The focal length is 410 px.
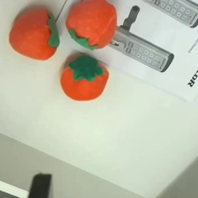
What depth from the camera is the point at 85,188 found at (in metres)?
0.549

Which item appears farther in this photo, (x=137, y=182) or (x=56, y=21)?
(x=137, y=182)

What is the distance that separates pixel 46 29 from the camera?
0.423m

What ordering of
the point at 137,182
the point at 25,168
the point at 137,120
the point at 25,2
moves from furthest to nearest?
the point at 137,182
the point at 137,120
the point at 25,168
the point at 25,2

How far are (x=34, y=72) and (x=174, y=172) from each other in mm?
264

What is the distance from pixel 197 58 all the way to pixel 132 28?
9.5 cm

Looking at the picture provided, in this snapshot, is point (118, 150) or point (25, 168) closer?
point (25, 168)

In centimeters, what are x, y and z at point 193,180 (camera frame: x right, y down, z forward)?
(14.4, 12.6, 62.5)

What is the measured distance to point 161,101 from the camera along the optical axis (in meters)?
0.541

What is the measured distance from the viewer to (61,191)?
511 millimetres

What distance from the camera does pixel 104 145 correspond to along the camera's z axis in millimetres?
566

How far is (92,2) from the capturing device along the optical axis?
436mm

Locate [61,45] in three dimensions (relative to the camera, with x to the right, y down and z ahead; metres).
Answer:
(-0.043, -0.061, 0.477)

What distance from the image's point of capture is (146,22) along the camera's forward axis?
482 millimetres

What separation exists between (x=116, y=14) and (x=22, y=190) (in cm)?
22.8

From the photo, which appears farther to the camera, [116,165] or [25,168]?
[116,165]

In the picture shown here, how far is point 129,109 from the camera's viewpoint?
54.1 centimetres

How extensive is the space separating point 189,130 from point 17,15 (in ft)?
0.924

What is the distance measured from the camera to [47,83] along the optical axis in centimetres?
50.2

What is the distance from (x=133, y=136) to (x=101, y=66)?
0.433 ft

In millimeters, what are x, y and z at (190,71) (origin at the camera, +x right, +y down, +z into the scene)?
(115, -34, 525)

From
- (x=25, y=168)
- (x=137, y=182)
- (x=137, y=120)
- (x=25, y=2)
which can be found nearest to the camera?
(x=25, y=2)

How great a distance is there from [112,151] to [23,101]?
0.148 metres
